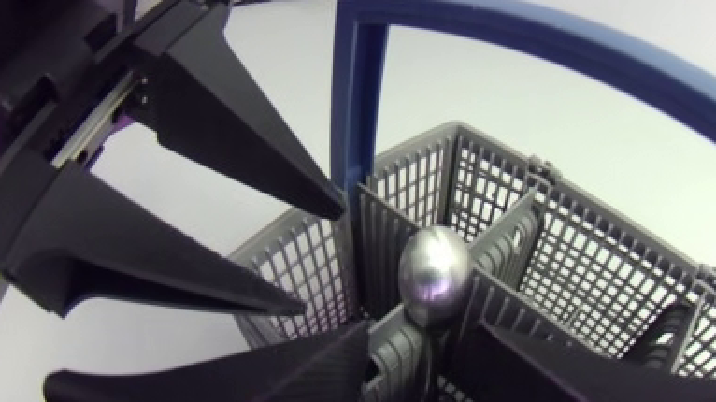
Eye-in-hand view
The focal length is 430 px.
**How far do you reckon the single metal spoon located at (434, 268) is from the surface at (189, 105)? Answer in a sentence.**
That's roughly 94 mm.

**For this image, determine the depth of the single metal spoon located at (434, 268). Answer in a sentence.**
The camera is 131 mm from the single metal spoon located at (434, 268).

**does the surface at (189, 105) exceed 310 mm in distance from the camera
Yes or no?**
No

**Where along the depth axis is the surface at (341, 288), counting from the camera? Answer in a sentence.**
It's about 221 mm away.

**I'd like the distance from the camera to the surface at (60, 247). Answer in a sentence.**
That's 82 mm.

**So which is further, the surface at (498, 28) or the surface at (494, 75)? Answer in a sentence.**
The surface at (494, 75) is further.

